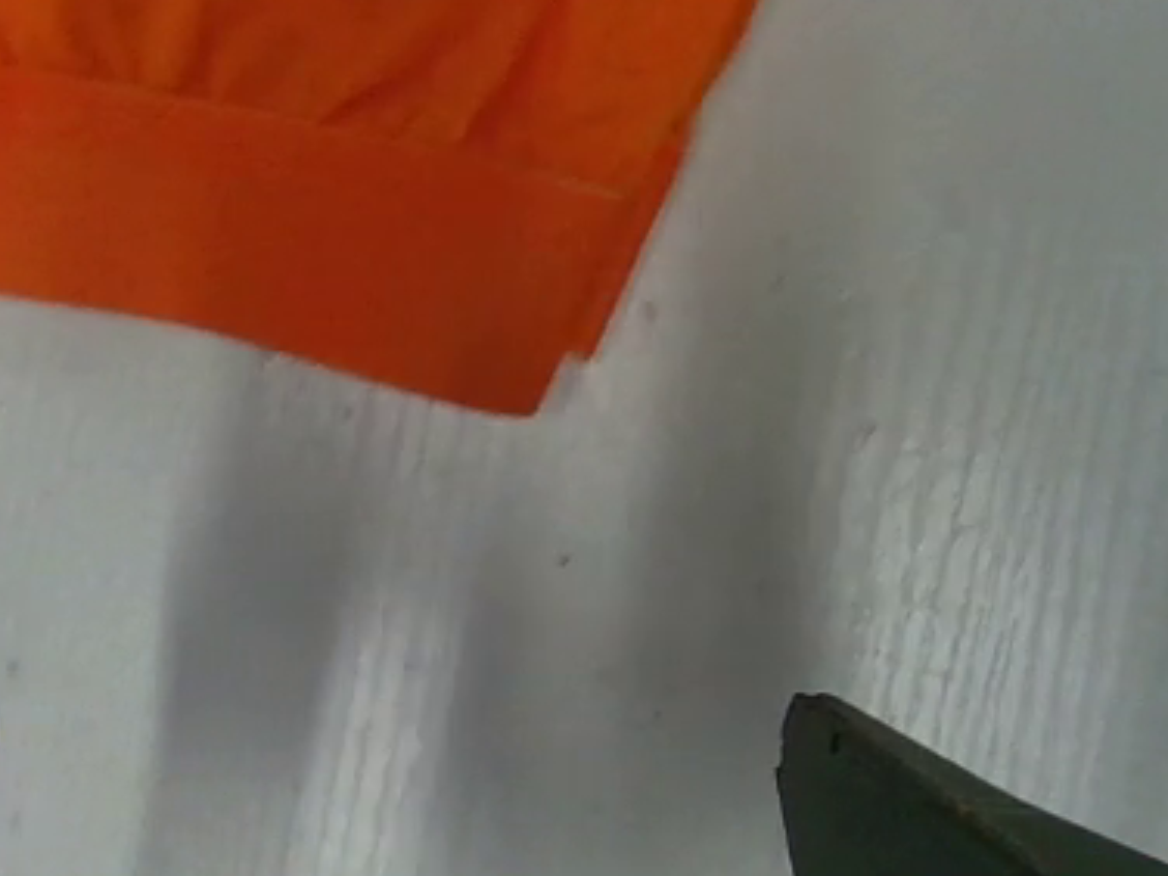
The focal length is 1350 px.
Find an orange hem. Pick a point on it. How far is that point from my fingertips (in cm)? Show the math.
Where the fingertips would meet: at (374, 720), depth ≈ 14.9 cm
Orange hem: at (107, 178), depth ≈ 18.5 cm
Forward = object depth − fingertip depth = 18.5 − 14.9 = 3.6 cm
Right of the fingertips ≈ -3.8 cm
Down from the fingertips ≈ -7.0 cm
Distance = √(forward² + right² + down²) = √(3.6² + (-3.8)² + (-7.0)²) = 8.7 cm
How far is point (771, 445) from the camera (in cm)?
18.4
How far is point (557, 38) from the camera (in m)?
0.18
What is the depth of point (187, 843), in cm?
20.5
